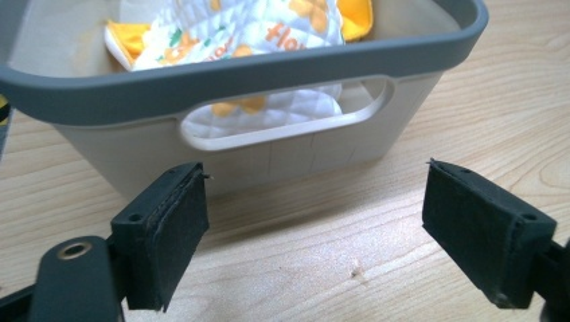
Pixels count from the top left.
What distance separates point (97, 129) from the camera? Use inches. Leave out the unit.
3.8
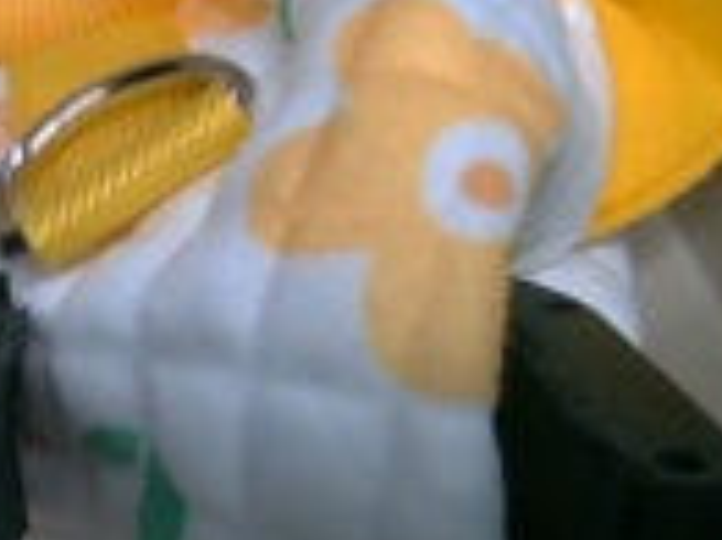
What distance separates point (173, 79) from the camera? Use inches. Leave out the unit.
3.6
